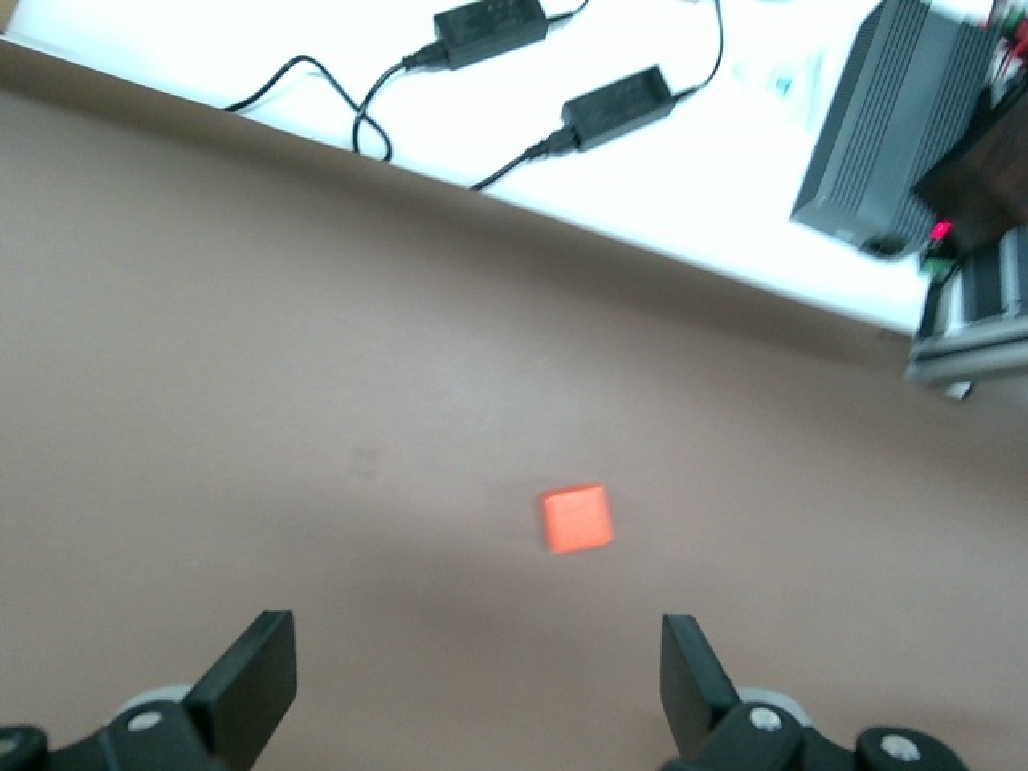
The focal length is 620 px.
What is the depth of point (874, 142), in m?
0.596
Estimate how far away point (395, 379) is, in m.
0.587
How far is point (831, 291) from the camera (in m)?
0.630
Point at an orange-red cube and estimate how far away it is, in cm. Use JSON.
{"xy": [575, 519], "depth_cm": 54.1}
